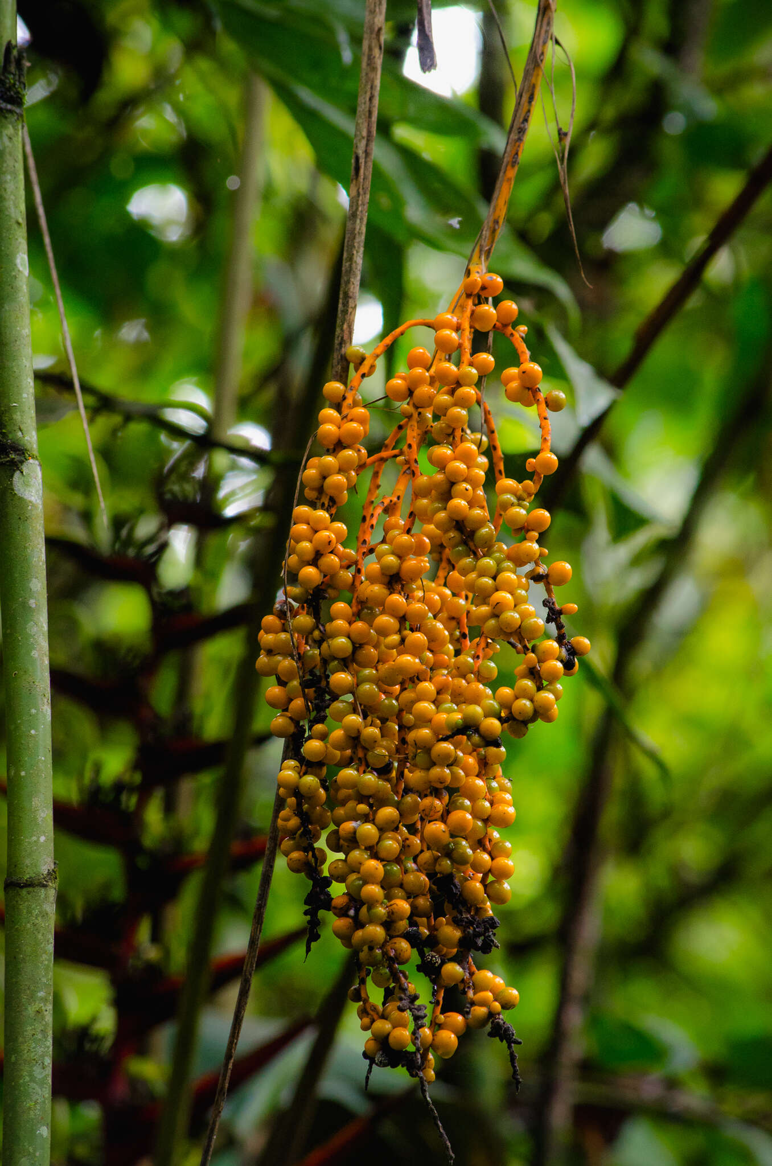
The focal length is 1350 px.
Measured across, the vertical green stem at column 239, row 265 comes to 0.6 inches.
Measured across, the drooping fruit bunch at column 414, row 676 comes to 4.5 inches.
The longest side of the drooping fruit bunch at column 414, row 676 is approximately 11.6 inches.
